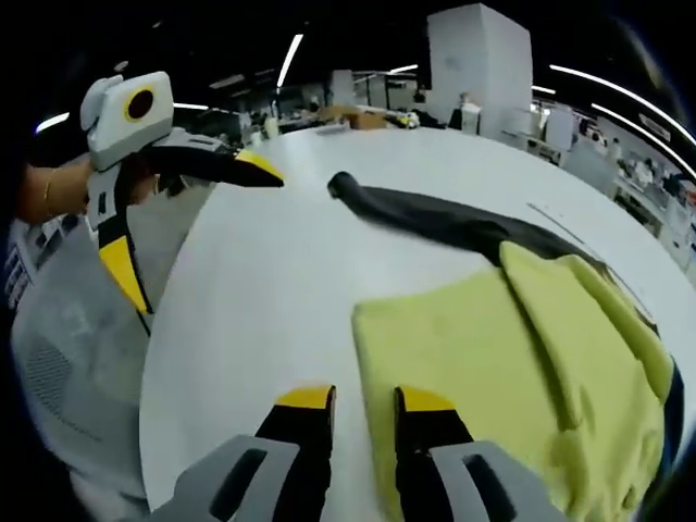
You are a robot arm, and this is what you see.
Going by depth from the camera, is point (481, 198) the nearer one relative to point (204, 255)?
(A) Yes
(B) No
B
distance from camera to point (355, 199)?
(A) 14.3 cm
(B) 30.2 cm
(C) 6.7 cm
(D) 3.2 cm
B
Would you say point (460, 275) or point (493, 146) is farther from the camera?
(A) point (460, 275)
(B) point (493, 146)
B
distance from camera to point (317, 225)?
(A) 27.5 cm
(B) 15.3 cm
A
